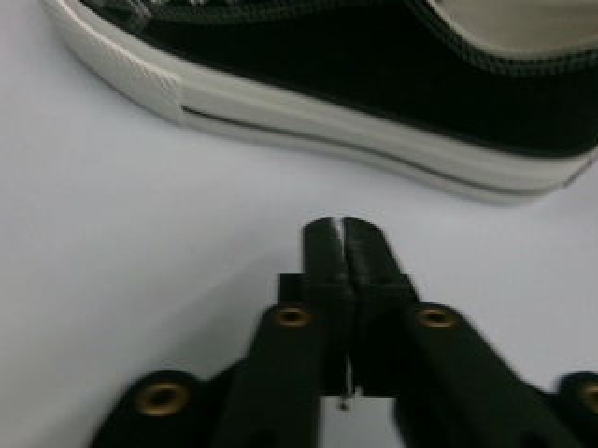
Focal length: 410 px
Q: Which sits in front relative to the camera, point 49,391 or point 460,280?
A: Point 49,391
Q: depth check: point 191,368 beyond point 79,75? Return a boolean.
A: False
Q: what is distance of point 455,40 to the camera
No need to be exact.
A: 13 centimeters
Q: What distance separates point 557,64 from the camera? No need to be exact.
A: 13 centimeters
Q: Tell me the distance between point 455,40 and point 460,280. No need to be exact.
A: 9 centimeters
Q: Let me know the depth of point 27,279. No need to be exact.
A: 15 centimeters
